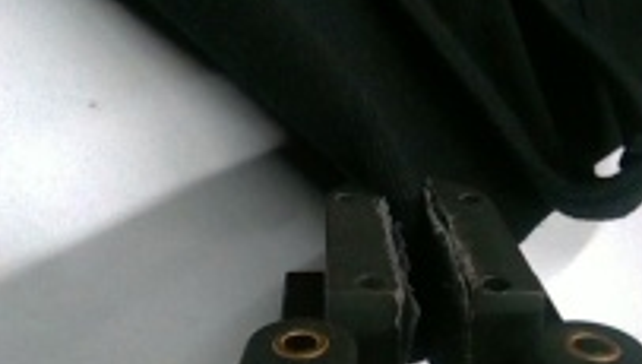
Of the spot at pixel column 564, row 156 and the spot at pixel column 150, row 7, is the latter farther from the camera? No.
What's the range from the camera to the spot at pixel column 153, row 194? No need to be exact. Approximately 112 millimeters.
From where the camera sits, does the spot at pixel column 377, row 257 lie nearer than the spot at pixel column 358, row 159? Yes.
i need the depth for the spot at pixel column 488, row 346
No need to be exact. Approximately 74 millimeters.
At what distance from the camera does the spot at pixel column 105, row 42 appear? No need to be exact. Approximately 114 millimeters.
